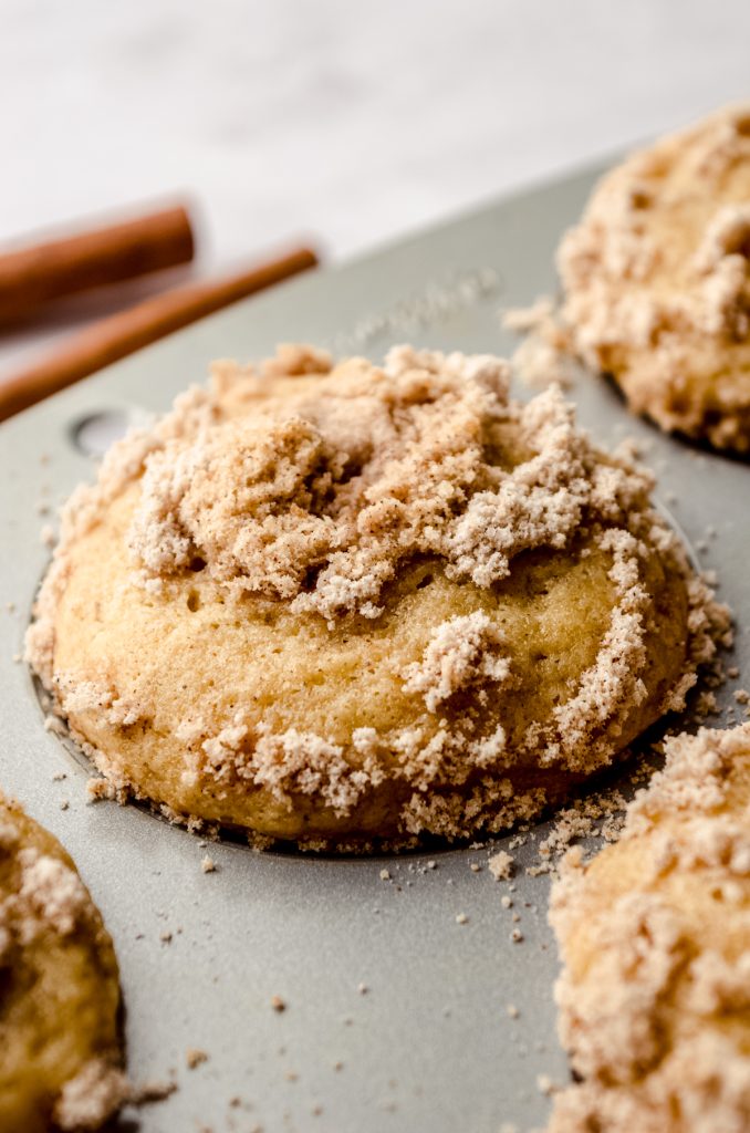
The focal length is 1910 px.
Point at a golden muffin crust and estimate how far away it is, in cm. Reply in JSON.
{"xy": [363, 602], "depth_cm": 20.7}
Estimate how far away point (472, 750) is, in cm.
20.3
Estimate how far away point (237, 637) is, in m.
0.209
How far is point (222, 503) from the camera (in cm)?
20.9
